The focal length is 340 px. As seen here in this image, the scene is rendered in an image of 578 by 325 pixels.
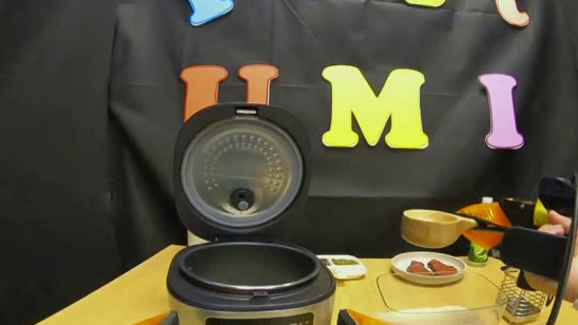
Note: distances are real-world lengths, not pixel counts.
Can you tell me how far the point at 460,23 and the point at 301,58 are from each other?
614mm

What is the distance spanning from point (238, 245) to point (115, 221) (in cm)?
69.4

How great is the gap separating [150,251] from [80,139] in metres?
0.471

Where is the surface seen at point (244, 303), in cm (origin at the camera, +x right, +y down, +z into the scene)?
(-4.6, 16.9, 32.4)

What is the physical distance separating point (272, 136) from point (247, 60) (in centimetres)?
62.6

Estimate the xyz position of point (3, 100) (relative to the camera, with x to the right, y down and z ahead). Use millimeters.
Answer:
(-719, -187, 611)

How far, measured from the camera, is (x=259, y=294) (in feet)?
1.103

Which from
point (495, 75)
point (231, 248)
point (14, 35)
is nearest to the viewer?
point (231, 248)

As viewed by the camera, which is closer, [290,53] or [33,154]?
[33,154]

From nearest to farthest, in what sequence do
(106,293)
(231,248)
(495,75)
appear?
(231,248)
(106,293)
(495,75)

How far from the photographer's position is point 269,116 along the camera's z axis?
0.484 m

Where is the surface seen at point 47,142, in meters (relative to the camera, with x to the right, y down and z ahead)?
(-0.663, -0.067, 0.756)

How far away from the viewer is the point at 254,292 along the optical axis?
339 mm

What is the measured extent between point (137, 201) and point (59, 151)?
0.323 meters

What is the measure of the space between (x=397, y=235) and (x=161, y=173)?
0.766 meters

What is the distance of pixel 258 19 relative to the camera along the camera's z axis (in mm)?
1028

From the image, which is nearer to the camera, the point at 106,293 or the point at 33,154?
the point at 106,293

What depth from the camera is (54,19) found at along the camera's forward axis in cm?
72.4

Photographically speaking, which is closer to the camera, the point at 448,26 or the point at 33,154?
the point at 33,154

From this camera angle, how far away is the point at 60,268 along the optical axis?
76.5cm

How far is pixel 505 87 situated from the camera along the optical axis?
0.961m

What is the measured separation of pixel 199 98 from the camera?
3.321 feet

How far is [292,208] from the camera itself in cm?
53.8
